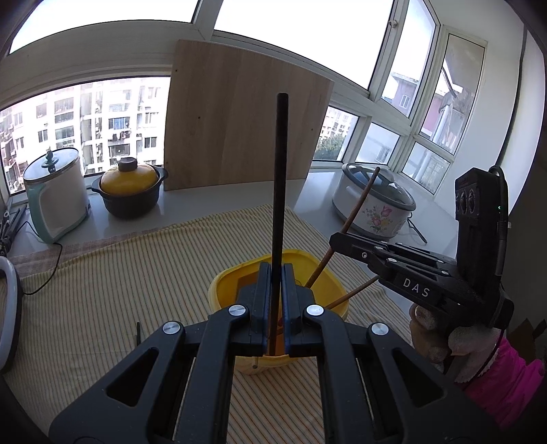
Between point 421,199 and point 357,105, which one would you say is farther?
point 421,199

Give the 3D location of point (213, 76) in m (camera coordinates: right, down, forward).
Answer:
(-0.152, -0.351, 0.430)

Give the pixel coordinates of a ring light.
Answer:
(9, 307)

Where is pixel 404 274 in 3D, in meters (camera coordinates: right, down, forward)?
(0.084, 0.038, 0.113)

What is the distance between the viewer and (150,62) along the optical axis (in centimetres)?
33.5

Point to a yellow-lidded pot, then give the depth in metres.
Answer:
(130, 191), 0.371 metres

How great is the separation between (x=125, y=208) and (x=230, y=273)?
333 mm

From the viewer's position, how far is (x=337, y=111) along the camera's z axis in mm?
884

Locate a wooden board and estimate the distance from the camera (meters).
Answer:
(239, 120), 0.547 meters

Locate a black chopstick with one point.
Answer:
(279, 191)

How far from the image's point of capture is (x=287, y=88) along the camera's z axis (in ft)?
1.852

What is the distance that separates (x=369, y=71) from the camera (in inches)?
32.69

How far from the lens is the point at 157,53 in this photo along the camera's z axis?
1.083 feet

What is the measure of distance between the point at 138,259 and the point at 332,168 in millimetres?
989

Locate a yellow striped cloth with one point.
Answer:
(120, 273)

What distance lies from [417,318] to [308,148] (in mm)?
717

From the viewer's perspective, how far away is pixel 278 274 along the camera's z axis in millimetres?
112

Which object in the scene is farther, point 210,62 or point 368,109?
point 368,109

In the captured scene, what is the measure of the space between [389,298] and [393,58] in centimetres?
115.4

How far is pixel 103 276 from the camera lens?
0.273 meters

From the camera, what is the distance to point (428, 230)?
2.720 ft

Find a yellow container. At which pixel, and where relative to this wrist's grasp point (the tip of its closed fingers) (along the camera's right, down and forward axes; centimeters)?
(226, 283), offset (-5.2, 4.0, 8.8)
